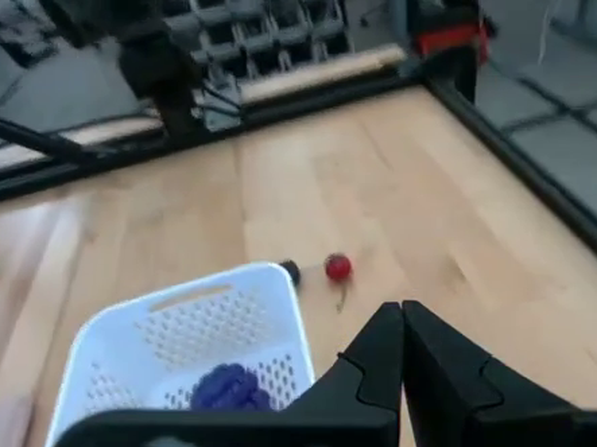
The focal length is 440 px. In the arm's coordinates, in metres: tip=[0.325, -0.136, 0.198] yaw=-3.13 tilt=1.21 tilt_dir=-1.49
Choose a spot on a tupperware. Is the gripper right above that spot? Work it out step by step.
Tupperware: at (179, 335)
Spot straight below the gripper: below the picture
Offset right in the picture ~ -0.172 m
Offset up in the picture ~ 0.131 m
Picture right, in the arm's axes = (cos(yaw), sin(yaw)) = (cos(-3.13), sin(-3.13)) = (-1.000, -0.012)
Picture up, in the arm's axes = (-sin(yaw), cos(yaw)) = (0.012, -1.000)
Move = offset right * picture right + offset up * picture up = -0.172 * (-1.000, -0.012) + 0.131 * (0.012, -1.000) = (0.174, -0.129) m
Goal = tip + move = (0.325, -0.136) + (0.174, -0.129) = (0.499, -0.265) m
Length of the move = sqrt(0.174**2 + (-0.129)**2) = 0.217 m
Lined up (within 0.02 m)? 0.217 >= 0.02, so no
